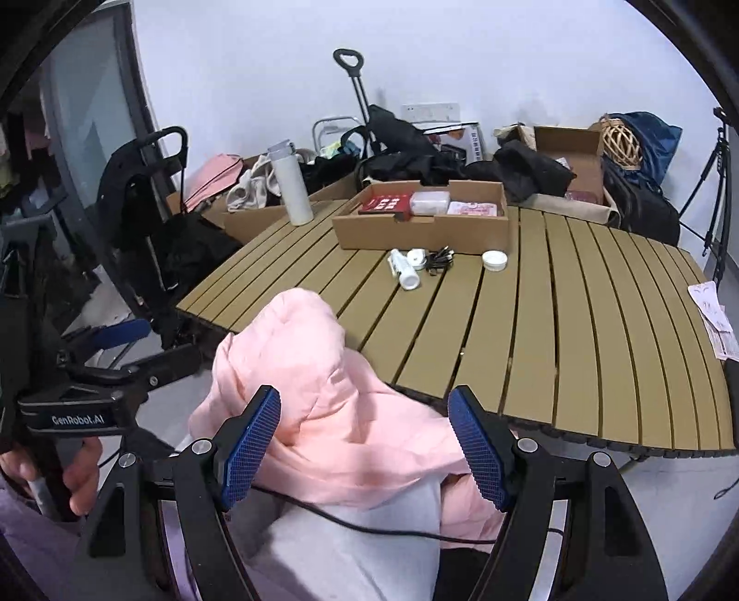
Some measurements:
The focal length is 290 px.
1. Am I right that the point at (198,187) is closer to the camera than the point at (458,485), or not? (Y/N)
N
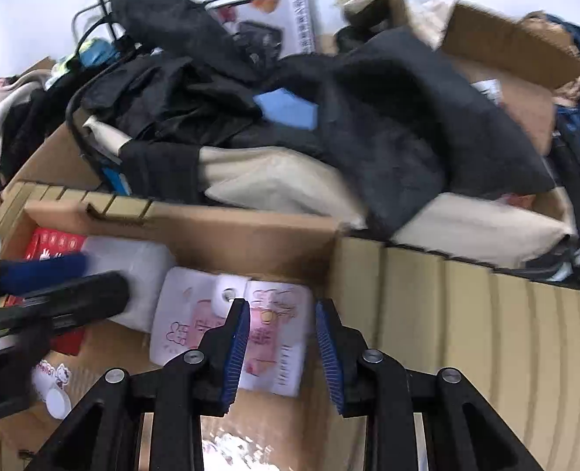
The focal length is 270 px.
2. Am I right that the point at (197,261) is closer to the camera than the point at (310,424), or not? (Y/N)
N
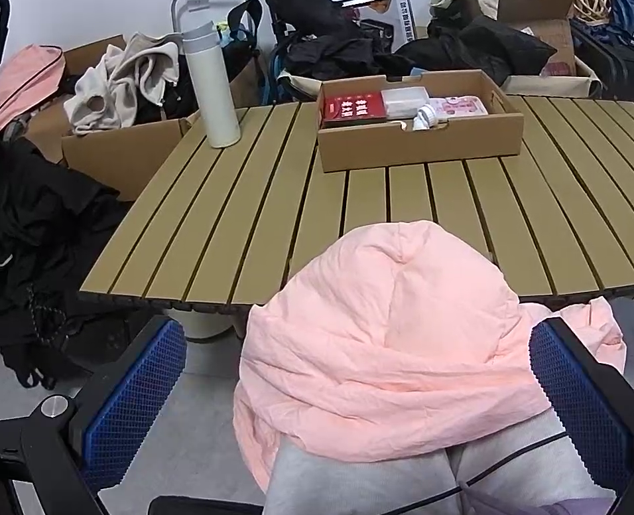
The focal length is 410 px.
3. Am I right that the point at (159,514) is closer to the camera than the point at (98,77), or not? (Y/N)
Y
